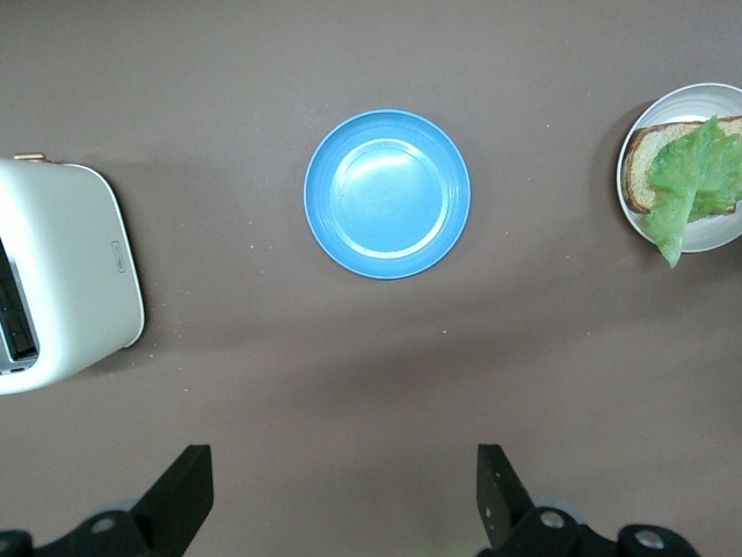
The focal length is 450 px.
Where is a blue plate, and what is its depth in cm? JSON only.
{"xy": [387, 194], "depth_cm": 55.4}
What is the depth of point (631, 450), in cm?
62.6
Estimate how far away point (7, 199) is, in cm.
39.5
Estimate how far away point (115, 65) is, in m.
0.529
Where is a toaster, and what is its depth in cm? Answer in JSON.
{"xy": [71, 295], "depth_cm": 43.6}
